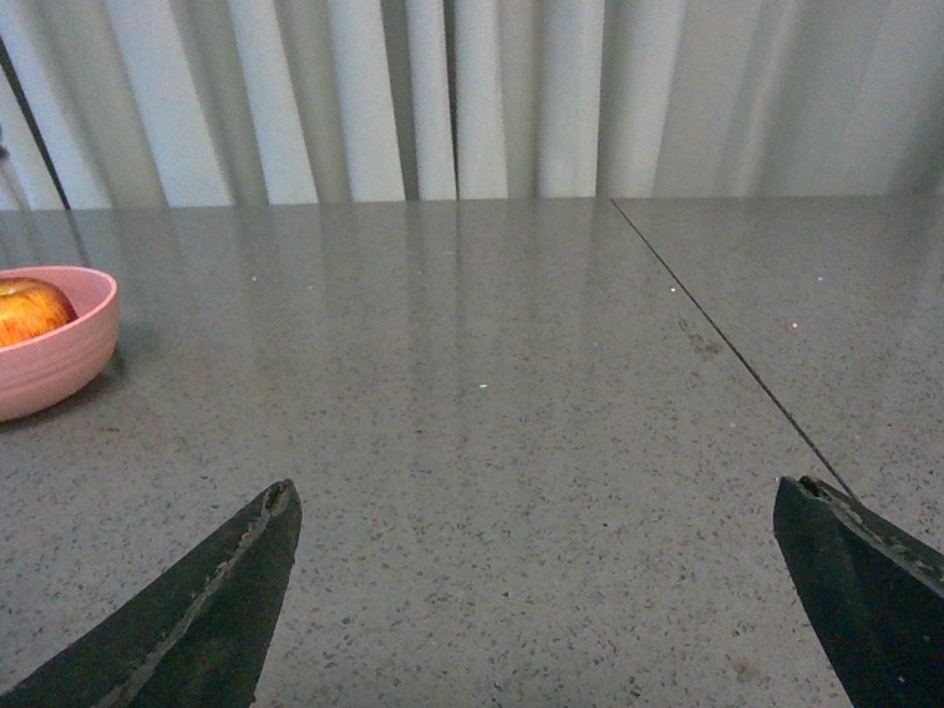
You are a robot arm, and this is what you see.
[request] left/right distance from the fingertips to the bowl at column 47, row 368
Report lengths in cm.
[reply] left: 23.1 cm
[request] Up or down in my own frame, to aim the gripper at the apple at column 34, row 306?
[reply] down
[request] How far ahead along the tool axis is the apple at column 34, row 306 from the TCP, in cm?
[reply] 23.1 cm
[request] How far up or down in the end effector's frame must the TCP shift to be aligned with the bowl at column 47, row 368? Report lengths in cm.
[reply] down: 8.6 cm
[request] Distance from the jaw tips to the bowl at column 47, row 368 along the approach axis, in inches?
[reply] 7.3 in
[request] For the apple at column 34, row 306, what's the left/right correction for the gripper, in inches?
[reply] left: 10.3 in
